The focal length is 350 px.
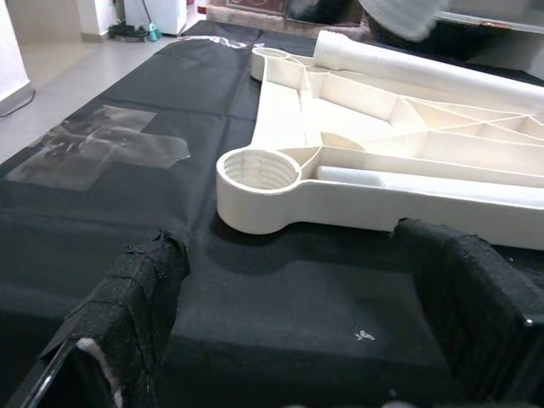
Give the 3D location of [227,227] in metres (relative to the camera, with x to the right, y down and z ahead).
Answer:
(-0.032, 0.015, 0.222)

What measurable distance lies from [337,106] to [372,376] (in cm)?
37.0

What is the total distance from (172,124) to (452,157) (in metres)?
0.27

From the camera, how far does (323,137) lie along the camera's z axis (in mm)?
289

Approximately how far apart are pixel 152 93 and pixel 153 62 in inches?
5.03

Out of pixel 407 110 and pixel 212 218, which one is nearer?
pixel 212 218

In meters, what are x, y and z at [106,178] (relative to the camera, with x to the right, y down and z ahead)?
(-0.119, -0.017, 0.239)

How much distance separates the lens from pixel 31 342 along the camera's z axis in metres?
0.15

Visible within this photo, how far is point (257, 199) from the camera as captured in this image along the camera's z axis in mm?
206

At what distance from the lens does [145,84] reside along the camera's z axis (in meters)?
0.41

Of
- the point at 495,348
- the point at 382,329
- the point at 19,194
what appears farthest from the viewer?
the point at 19,194

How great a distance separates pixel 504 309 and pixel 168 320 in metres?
0.07

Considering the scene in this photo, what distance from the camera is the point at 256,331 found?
16.2cm

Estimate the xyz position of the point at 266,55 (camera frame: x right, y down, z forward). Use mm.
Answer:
(-16, -222, 515)

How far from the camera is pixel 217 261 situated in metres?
0.19

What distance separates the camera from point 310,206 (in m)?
0.23

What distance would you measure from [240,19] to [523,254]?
109.3 centimetres

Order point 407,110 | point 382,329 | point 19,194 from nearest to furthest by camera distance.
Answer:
point 382,329
point 19,194
point 407,110

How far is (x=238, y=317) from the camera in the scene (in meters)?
0.17

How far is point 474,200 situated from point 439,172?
0.05 m

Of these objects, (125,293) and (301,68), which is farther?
(301,68)

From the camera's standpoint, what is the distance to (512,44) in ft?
2.88
